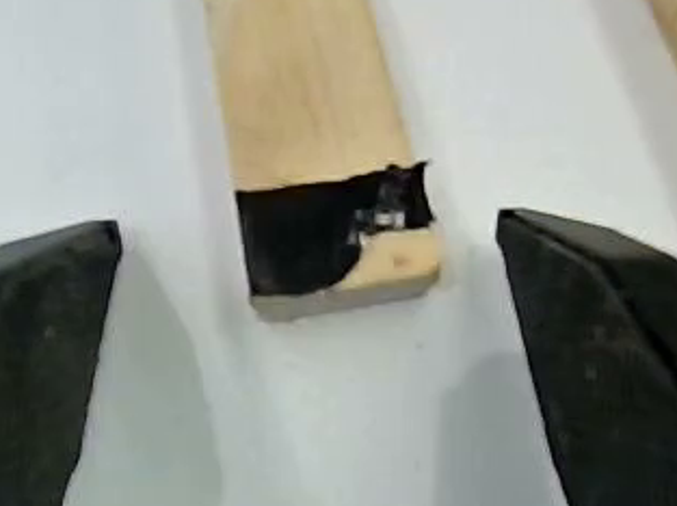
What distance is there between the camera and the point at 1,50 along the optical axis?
0.111 m

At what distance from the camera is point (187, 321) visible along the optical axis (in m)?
0.100

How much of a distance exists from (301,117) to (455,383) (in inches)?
1.83

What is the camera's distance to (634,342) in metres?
0.067

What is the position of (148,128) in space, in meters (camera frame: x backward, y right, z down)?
(-0.108, -0.033, -0.021)

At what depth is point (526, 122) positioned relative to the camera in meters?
0.116

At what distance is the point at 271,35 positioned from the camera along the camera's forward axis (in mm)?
101

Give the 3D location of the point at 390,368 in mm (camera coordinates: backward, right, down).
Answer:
(-102, 8, 18)

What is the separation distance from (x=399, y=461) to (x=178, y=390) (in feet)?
0.111

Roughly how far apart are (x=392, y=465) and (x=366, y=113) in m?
0.052

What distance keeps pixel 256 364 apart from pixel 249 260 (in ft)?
0.058

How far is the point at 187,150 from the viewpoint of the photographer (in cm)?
10.8

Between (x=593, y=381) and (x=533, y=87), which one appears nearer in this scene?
(x=593, y=381)

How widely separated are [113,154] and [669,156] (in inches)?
3.75

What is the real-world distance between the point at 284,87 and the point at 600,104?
0.058 meters

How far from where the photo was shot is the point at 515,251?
9.0 centimetres

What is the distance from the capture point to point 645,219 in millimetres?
114

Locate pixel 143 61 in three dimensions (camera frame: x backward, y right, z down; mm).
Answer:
(-113, -35, -35)

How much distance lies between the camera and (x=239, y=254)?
0.104 metres

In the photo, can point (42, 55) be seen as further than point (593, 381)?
Yes
